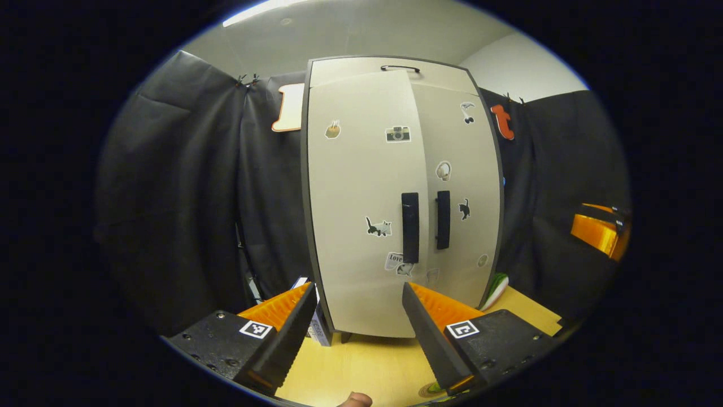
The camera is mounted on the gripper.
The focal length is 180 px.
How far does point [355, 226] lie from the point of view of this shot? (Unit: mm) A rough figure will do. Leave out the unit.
362
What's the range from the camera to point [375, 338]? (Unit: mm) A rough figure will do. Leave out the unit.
488
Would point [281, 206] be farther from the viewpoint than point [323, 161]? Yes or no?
yes
